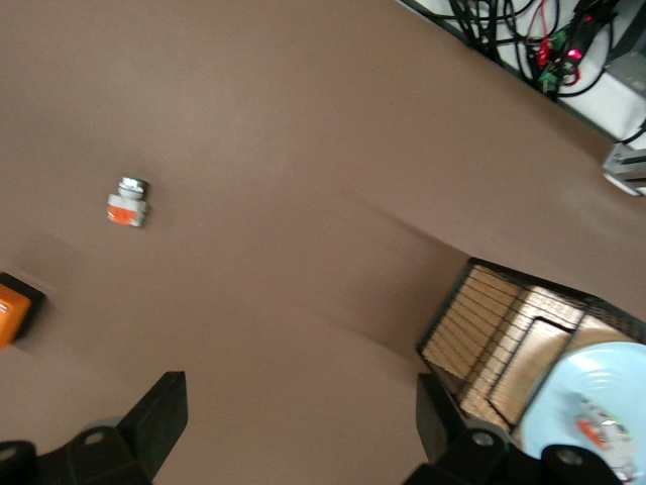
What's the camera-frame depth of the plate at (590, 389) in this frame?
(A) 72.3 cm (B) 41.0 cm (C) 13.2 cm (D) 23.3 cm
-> (B)
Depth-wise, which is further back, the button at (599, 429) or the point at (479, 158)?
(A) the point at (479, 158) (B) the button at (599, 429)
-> (A)
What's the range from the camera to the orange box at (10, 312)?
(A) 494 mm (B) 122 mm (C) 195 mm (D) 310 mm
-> (A)
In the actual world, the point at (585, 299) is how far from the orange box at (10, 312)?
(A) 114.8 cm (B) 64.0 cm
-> (B)
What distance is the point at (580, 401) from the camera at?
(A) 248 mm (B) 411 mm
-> (B)
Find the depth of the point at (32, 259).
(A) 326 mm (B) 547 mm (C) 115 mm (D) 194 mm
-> (B)
